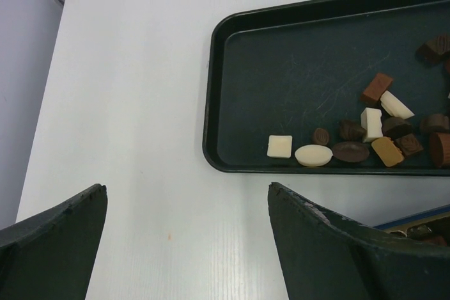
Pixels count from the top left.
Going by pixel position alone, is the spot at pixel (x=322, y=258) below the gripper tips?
yes
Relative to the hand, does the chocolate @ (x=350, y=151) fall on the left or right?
right
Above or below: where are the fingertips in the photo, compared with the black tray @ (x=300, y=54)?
below
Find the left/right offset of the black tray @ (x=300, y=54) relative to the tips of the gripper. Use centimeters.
15.5 centimeters right
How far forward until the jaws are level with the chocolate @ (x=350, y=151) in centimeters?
11.5 centimeters
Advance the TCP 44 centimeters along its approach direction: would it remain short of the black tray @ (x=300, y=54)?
no
